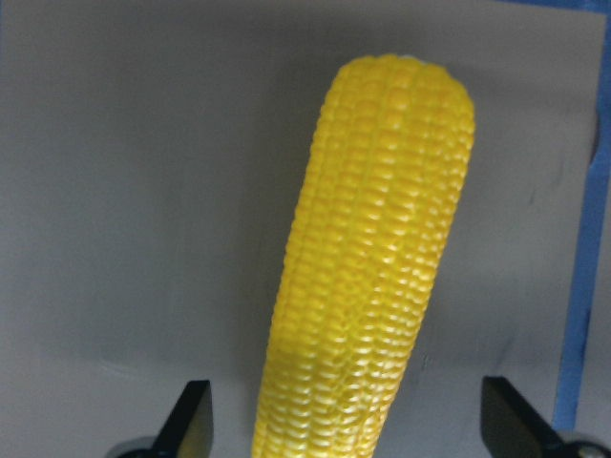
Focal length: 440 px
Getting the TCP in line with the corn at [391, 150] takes 0 in to the right and 3 in up.
